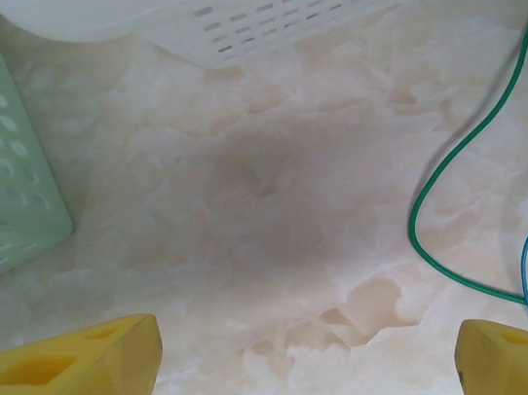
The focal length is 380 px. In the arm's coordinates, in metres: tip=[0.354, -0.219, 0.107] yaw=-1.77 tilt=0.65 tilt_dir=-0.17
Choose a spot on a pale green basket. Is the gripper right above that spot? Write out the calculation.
Pale green basket: at (35, 222)
Where the gripper would land: (312, 304)
Gap right in the image ≈ -0.122 m
Gap up in the image ≈ 0.035 m
Image right, in the arm's axes = (cos(yaw), sin(yaw)) = (cos(-1.77), sin(-1.77)) = (-0.198, -0.980)
Image up, in the arm's axes = (-sin(yaw), cos(yaw)) = (0.980, -0.198)
Move = gap right × image right + gap up × image up = -0.122 × (-0.198, -0.980) + 0.035 × (0.980, -0.198) = (0.058, 0.113) m
Goal = tip + move = (0.354, -0.219) + (0.058, 0.113) = (0.412, -0.106) m
Distance to move = √(0.058² + 0.113²) = 0.127 m
Lined up (within 0.02 m)? 0.127 ≥ 0.02, so no
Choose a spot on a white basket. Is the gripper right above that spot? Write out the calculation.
White basket: at (132, 1)
Where the gripper would land: (312, 304)
Gap right in the image ≈ -0.046 m
Gap up in the image ≈ 0.085 m
Image right, in the arm's axes = (cos(yaw), sin(yaw)) = (cos(-1.77), sin(-1.77)) = (-0.198, -0.980)
Image up, in the arm's axes = (-sin(yaw), cos(yaw)) = (0.980, -0.198)
Move = gap right × image right + gap up × image up = -0.046 × (-0.198, -0.980) + 0.085 × (0.980, -0.198) = (0.092, 0.028) m
Goal = tip + move = (0.354, -0.219) + (0.092, 0.028) = (0.446, -0.191) m
Distance to move = √(0.092² + 0.028²) = 0.096 m
Lined up (within 0.02 m)? 0.096 ≥ 0.02, so no
